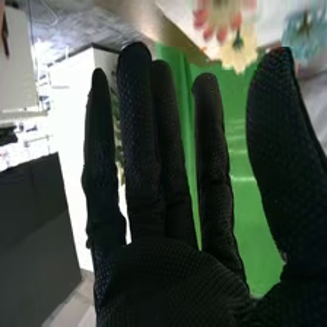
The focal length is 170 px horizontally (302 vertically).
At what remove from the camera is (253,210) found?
1170mm

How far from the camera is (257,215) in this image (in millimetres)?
1165

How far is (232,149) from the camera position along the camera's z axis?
43.81 inches

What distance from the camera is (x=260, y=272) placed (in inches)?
47.64

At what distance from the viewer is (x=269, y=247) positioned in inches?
45.90

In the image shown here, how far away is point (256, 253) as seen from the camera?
3.945 feet

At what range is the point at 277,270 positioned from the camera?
1.16 meters

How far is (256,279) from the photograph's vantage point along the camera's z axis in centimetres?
122.8

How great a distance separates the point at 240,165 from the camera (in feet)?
3.67
